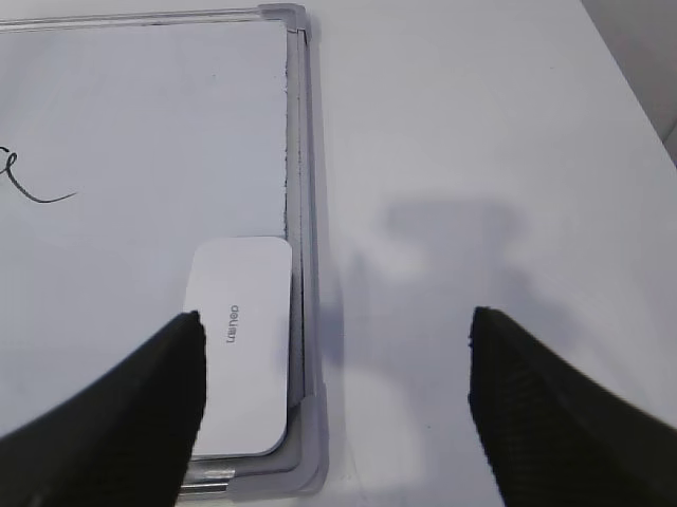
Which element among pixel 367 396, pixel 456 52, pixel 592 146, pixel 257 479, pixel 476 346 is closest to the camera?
pixel 476 346

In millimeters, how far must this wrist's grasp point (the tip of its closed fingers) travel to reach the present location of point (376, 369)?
202

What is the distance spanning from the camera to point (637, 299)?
1.111 ft

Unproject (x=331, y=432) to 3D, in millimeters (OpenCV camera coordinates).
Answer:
(-5, 112, 293)

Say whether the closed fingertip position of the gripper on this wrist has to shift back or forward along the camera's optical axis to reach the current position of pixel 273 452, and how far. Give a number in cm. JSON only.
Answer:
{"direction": "forward", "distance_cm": 14.9}

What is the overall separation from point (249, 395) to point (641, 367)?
23.0 centimetres

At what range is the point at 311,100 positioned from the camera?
18.16 inches

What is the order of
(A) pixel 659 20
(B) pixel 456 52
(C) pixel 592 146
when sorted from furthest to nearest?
(A) pixel 659 20, (B) pixel 456 52, (C) pixel 592 146

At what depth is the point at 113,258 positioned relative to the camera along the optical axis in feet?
1.170

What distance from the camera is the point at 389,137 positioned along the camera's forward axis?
433mm

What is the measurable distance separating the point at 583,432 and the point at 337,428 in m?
0.241

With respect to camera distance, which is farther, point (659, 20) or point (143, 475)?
point (659, 20)

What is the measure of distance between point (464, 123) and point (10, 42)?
44.4 centimetres

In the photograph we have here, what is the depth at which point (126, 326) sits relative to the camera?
0.326 meters

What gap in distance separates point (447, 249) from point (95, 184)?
268mm

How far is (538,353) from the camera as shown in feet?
0.312

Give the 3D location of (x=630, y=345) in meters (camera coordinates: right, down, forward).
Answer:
(0.177, 0.068, 0.319)

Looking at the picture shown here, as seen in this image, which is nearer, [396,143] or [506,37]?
[396,143]

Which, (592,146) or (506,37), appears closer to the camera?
(592,146)

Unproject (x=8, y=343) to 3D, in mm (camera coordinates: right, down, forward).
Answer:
(-203, 67, 321)

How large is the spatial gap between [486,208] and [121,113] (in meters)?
0.312

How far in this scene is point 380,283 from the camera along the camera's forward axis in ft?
1.146

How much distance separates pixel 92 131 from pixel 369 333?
0.942ft

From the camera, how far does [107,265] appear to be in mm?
353

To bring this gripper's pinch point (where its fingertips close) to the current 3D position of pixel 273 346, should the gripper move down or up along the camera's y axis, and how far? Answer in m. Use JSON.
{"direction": "down", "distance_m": 0.035}

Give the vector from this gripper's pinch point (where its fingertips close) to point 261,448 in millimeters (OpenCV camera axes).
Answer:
(-38, 80, 134)

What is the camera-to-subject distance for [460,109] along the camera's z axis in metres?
0.452
